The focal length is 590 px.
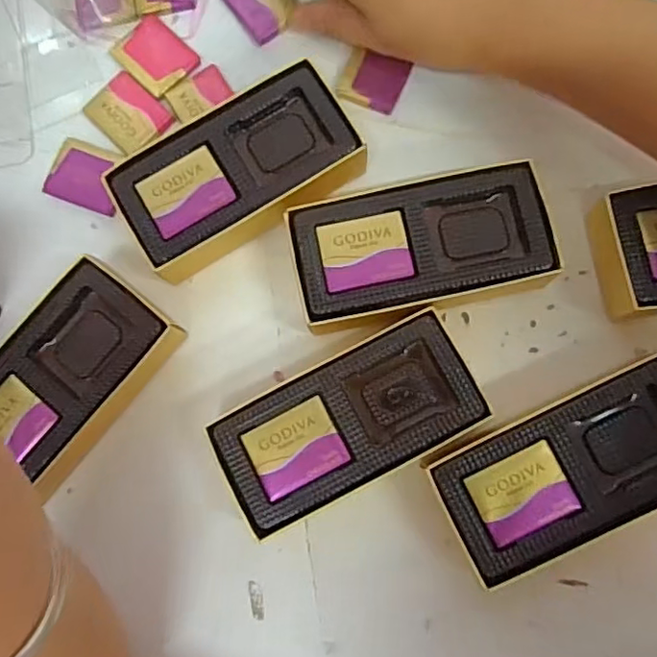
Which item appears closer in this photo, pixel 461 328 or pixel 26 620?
pixel 26 620

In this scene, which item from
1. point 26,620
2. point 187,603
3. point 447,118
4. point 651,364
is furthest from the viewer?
point 447,118

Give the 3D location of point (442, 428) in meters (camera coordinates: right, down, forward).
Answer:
(0.048, 0.043, 0.251)

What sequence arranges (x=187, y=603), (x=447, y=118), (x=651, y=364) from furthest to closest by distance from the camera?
(x=447, y=118) > (x=187, y=603) > (x=651, y=364)

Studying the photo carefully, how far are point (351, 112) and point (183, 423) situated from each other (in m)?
0.178

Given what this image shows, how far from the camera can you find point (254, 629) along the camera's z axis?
0.274 metres

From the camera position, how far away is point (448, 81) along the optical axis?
0.305 m

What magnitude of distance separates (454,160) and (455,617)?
0.711ft

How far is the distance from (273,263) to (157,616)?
17.7 cm

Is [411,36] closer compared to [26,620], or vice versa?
[26,620]

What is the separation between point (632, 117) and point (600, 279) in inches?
3.09

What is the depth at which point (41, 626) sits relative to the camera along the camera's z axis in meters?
0.167

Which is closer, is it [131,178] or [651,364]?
[651,364]

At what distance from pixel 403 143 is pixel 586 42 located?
0.093 metres

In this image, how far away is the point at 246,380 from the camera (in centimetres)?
29.0

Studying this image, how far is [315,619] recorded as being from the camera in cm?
27.2

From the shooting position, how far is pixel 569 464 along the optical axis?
0.249 meters

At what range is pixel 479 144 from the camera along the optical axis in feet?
0.980

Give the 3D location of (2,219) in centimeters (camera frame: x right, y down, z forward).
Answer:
(-17.1, -5.7, 31.0)

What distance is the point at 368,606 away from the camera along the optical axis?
273 millimetres

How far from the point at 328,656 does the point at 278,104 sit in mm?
258

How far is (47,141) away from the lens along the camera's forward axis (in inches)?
12.51

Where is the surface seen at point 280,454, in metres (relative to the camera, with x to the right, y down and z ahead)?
(-0.021, 0.055, 0.256)
